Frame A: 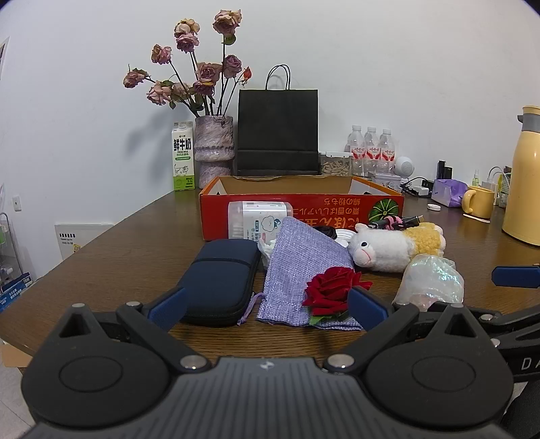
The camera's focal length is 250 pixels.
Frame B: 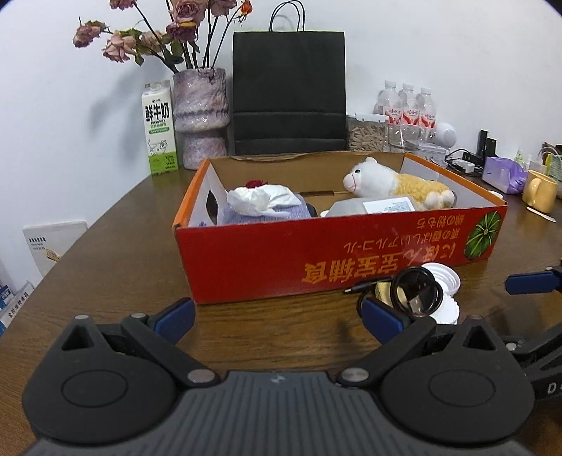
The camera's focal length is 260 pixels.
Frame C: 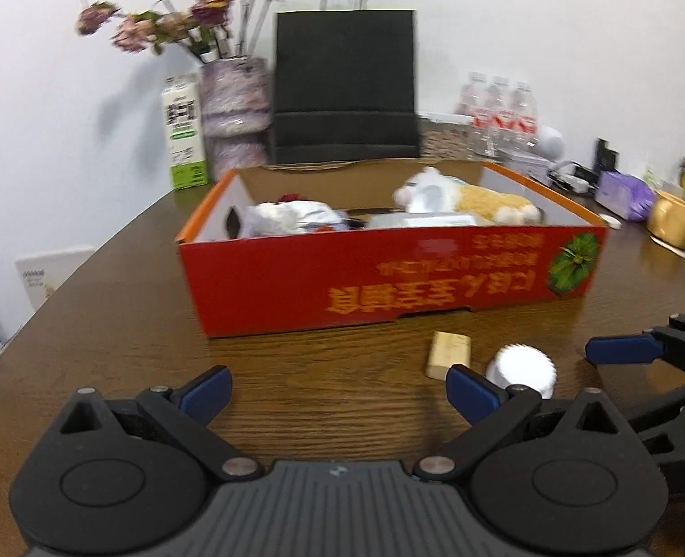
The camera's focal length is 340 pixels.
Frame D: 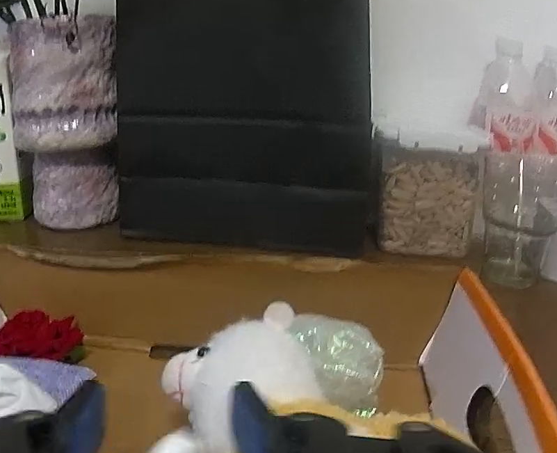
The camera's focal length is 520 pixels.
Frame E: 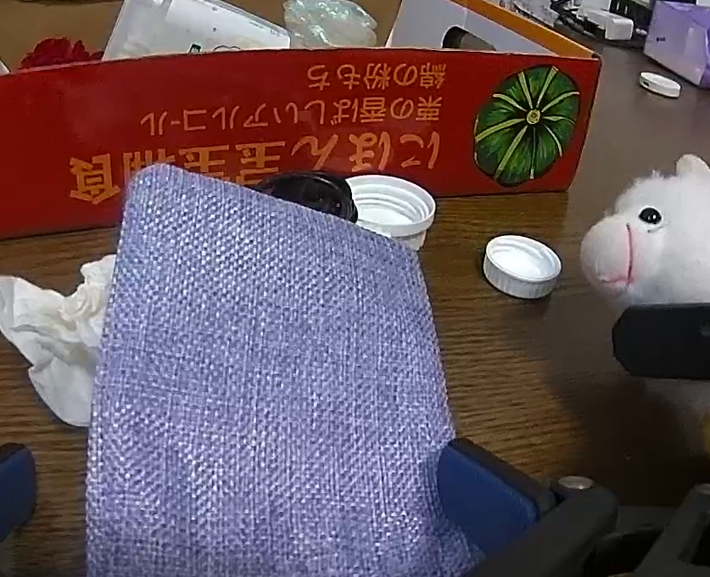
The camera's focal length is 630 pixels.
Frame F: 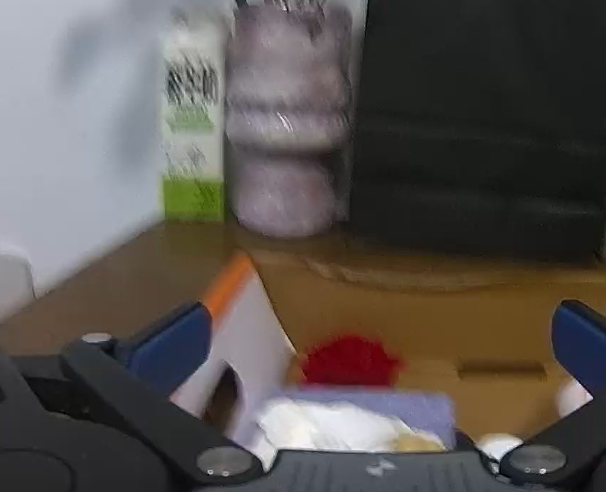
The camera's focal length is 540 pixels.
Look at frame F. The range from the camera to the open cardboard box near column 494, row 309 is 31.2 cm.
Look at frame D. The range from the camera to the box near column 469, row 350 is 25.9 cm.
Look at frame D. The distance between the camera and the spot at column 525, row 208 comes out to 46.8 cm.
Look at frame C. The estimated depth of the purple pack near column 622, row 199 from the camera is 46.7 cm.
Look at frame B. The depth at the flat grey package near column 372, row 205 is 20.5 cm.
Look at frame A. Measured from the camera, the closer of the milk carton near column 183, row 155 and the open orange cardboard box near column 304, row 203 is the open orange cardboard box.
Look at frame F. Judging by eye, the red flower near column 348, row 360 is 29.3 cm from the camera.
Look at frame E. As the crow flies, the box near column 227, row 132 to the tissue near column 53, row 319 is 11.2 cm.
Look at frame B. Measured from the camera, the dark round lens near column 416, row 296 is 17.3 cm away.
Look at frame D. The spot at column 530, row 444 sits 17.2 cm from the camera.
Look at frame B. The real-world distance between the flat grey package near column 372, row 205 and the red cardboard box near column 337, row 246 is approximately 5.0 cm.
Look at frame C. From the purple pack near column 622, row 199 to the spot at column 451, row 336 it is 57.1 cm.
